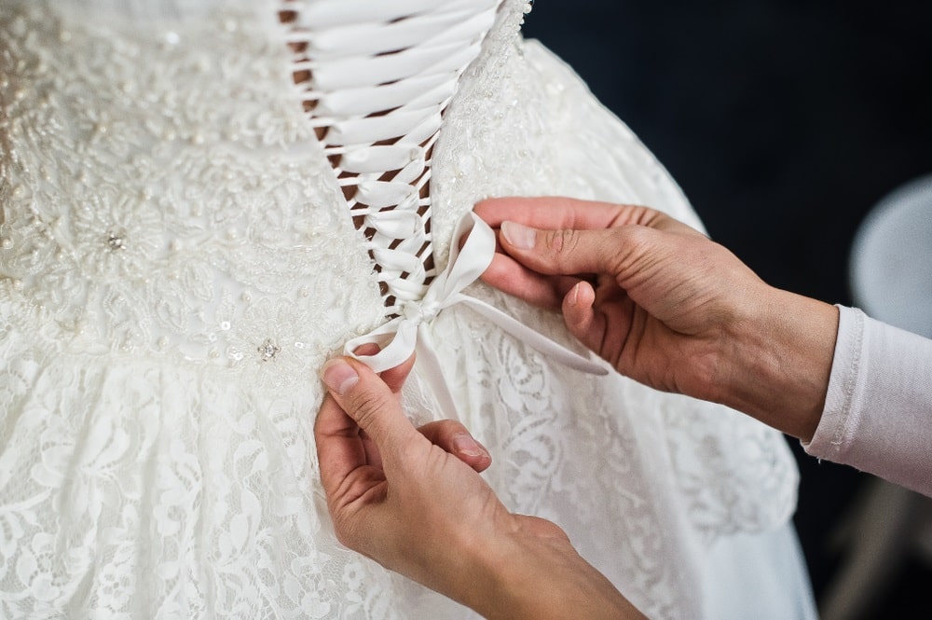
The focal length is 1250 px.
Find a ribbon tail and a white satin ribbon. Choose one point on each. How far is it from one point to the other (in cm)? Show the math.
Ribbon tail: at (535, 337), depth ≈ 53.8 cm
White satin ribbon: at (445, 297), depth ≈ 52.3 cm
Gap across the image ≈ 4.2 cm
Depth gap = 53.8 - 52.3 = 1.5 cm
Distance = √(gap across the image² + depth gap²) = √(4.2² + 1.5²) = 4.5 cm
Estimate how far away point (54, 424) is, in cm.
48.0
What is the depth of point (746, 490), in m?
0.590
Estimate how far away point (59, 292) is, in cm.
48.3
